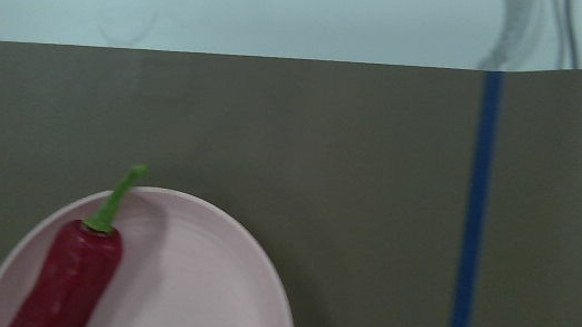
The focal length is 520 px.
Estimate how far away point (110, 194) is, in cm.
30.7
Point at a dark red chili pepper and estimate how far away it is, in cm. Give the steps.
Pixel: (82, 259)
Endpoints: (37, 281), (91, 309)
Apparent size = √((91 - 37)² + (309 - 281)²) = 61 px
Physical size ≈ 3.5 cm
Depth = focal length · physical size / apparent size = 520 · 3.5 / 61 = 29.8 cm
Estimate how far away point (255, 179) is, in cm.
32.3
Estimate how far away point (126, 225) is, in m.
0.318
